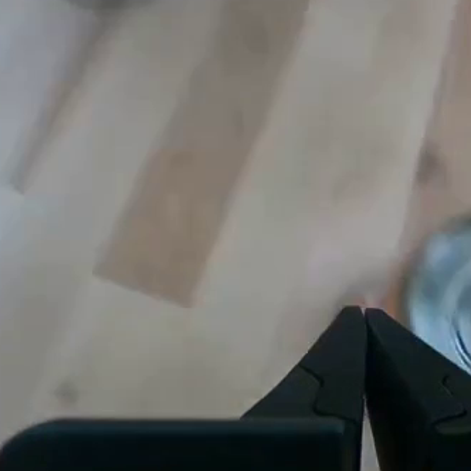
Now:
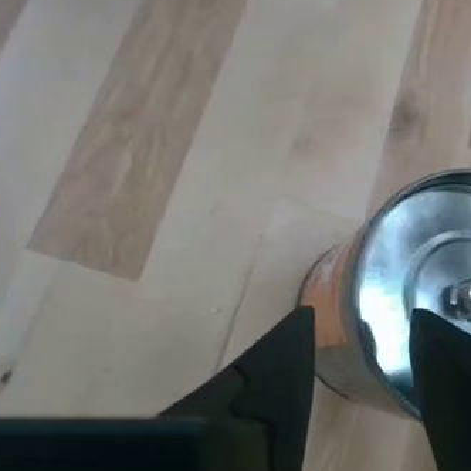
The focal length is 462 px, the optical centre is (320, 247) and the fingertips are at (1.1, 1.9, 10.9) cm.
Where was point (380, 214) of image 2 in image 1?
[427, 247]
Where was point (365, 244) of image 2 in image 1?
[412, 273]
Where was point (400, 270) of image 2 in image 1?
[441, 296]
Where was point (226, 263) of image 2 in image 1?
[269, 293]
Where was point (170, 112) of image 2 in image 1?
[219, 160]
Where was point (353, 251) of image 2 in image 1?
[400, 279]
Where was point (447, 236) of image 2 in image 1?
out of view
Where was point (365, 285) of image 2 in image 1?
[414, 309]
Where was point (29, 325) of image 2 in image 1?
[92, 345]
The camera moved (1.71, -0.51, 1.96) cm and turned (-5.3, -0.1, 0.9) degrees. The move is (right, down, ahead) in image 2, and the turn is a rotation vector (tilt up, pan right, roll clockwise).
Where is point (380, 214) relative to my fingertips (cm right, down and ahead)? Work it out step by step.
In image 1: (427, 247)
Lens distortion: small
With the camera's turn undone = (427, 247) rotated by (5.3, 0.1, -0.9) degrees = (428, 202)
Disparity in x = 428 - 380 = 48 px
Pixels from centre = 428 - 320 = 108 px
Depth = (focal length * move right - pixels from centre * move ahead) / disparity = (462 * 1.71 - 108 * 1.96) / 48 = (790.02 - 211.68) / 48 = 578.34 / 48 = 12.0 cm
Right of the camera = (x - centre x) * depth / focal length = (380 - 320) * 12.0 / 462 = 1.6 cm
Down from the camera = (y - centre y) * depth / focal length = (214 - 247) * 12.0 / 462 = -0.9 cm
Offset = (right, down, depth) - fingertips = (1.6, -0.9, 12.0) - (1.1, 1.9, 10.9) = (0.5, -2.8, 1.1) cm
If I closed now, would that point be between the fingertips? no
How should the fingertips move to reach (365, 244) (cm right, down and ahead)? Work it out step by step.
In image 1: (412, 273)
Lens distortion: small
With the camera's turn undone = (412, 273) rotated by (5.3, 0.1, -0.9) degrees = (413, 229)
Disparity in x = 413 - 365 = 48 px
Pixels from centre = 413 - 320 = 93 px
Depth = (focal length * move right - pixels from centre * move ahead) / disparity = (462 * 1.71 - 93 * 1.96) / 48 = (790.02 - 182.28) / 48 = 607.74 / 48 = 12.7 cm
Right of the camera = (x - centre x) * depth / focal length = (365 - 320) * 12.7 / 462 = 1.2 cm
Down from the camera = (y - centre y) * depth / focal length = (244 - 247) * 12.7 / 462 = -0.1 cm
Offset = (right, down, depth) - fingertips = (1.2, -0.1, 12.7) - (1.1, 1.9, 10.9) = (0.1, -2.0, 1.8) cm
If I closed now, would that point be between the fingertips? no
